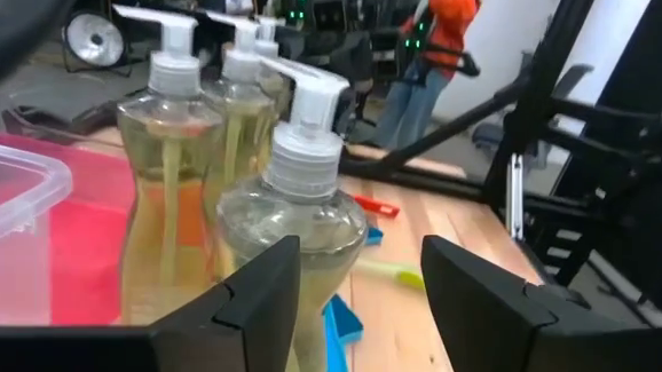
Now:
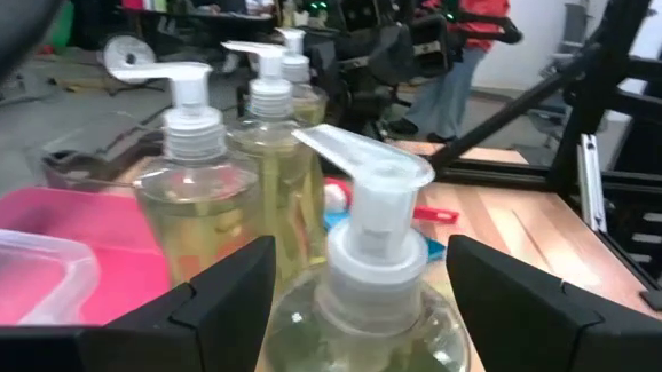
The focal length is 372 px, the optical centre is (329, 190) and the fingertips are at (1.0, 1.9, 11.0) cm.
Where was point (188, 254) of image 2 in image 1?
[154, 186]
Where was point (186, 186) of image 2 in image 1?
[164, 113]
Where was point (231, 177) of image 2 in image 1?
[202, 114]
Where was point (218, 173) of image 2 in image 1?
[191, 108]
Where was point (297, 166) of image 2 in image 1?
[256, 129]
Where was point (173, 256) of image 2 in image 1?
[141, 189]
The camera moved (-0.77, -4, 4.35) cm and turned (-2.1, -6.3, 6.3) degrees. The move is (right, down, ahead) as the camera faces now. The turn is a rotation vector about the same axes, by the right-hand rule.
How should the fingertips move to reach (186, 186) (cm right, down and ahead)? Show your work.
In image 1: (164, 113)
Lens distortion: small
Corrected for the turn = (164, 113) rotated by (2.1, 6.3, -6.3) degrees = (202, 118)
Disparity in y = 118 − 186 = -68 px
Pixels from centre = 118 − 190 = -72 px
Depth = (focal length × move down − pixels from centre × move ahead) ÷ disparity = (372 × (-4) − (-72) × 4.35) ÷ (-68) = (-1488 − (-313.2)) ÷ (-68) = -1174.8 ÷ (-68) = 17.3 cm
Right of the camera = (x − centre x) × depth ÷ focal length = (186 − 329) × 17.3 ÷ 372 = -6.7 cm
Down from the camera = (y − centre y) × depth ÷ focal length = (186 − 190) × 17.3 ÷ 372 = -0.2 cm
Offset = (right, down, depth) − fingertips = (-6.7, -0.2, 17.3) − (1.0, 1.9, 11.0) = (-7.7, -2.1, 6.3) cm
Between the fingers? no
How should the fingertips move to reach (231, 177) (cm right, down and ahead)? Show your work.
In image 1: (202, 114)
Lens distortion: small
Corrected for the turn = (202, 114) rotated by (2.1, 6.3, -6.3) degrees = (237, 114)
Disparity in y = 114 − 177 = -63 px
Pixels from centre = 114 − 190 = -76 px
Depth = (focal length × move down − pixels from centre × move ahead) ÷ disparity = (372 × (-4) − (-76) × 4.35) ÷ (-63) = (-1488 − (-330.6)) ÷ (-63) = -1157.4 ÷ (-63) = 18.4 cm
Right of the camera = (x − centre x) × depth ÷ focal length = (231 − 329) × 18.4 ÷ 372 = -4.8 cm
Down from the camera = (y − centre y) × depth ÷ focal length = (177 − 190) × 18.4 ÷ 372 = -0.6 cm
Offset = (right, down, depth) − fingertips = (-4.8, -0.6, 18.4) − (1.0, 1.9, 11.0) = (-5.8, -2.5, 7.4) cm
Between the fingers? no
